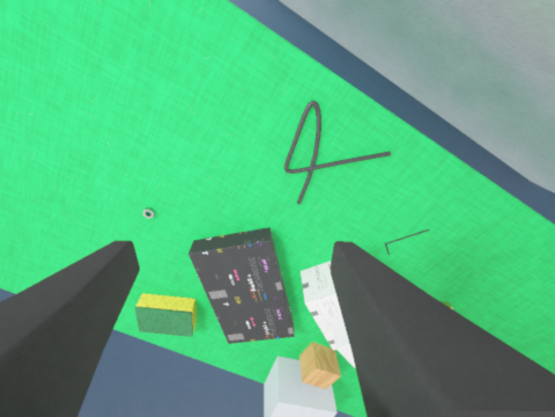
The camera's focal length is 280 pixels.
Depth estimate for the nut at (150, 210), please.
0.432 metres
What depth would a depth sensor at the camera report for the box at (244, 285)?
0.475 metres
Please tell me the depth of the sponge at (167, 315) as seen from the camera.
0.512 metres
